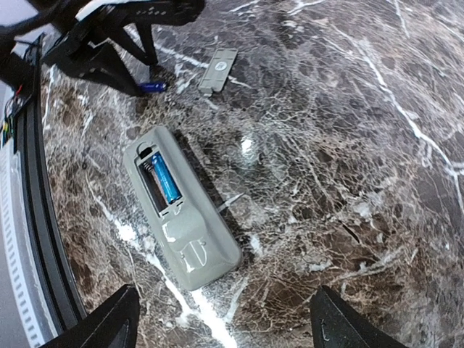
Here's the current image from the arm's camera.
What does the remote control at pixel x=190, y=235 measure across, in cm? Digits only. 4.9
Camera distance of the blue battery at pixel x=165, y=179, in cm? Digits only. 18.0
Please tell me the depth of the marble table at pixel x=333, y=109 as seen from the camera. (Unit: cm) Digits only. 18.5
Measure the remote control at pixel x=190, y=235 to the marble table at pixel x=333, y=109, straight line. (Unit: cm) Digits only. 14.7
